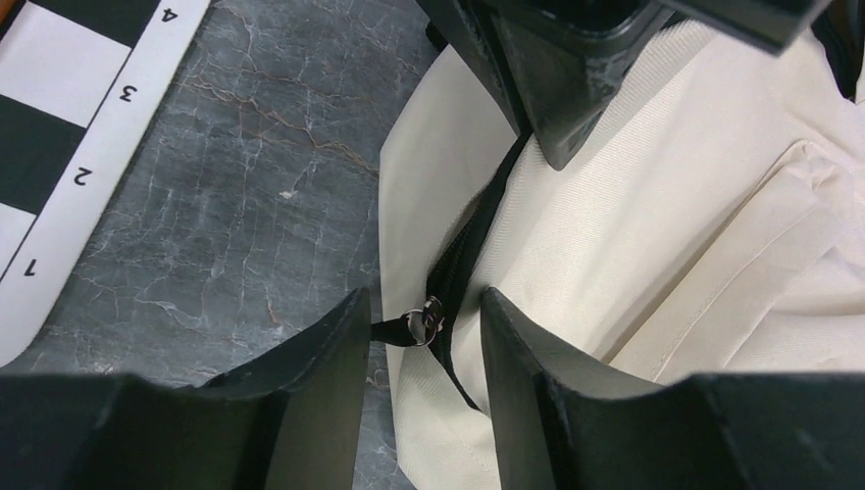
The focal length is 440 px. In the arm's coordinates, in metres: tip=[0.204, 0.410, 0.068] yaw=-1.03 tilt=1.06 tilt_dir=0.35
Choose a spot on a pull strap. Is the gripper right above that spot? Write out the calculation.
Pull strap: pixel (421, 329)
Going straight down, the gripper lands at: (425, 296)
Offset right in the picture: about 0.000 m
Offset up in the picture: about -0.012 m
Picture right, in the arm's axes = (cos(yaw), sin(yaw)) = (cos(-1.03), sin(-1.03)) = (0.515, -0.857)
Picture up, in the arm's axes = (-sin(yaw), cos(yaw)) = (0.857, 0.515)
Move = offset right * picture right + offset up * picture up = 0.000 * (0.515, -0.857) + (-0.012) * (0.857, 0.515) = (-0.010, -0.006) m
Target = tip + move = (0.204, 0.410) + (-0.010, -0.006) = (0.194, 0.404) m
Length of the move = sqrt((-0.010)^2 + (-0.006)^2) = 0.012 m
Lined up (within 0.02 m)? 0.012 < 0.02, so yes
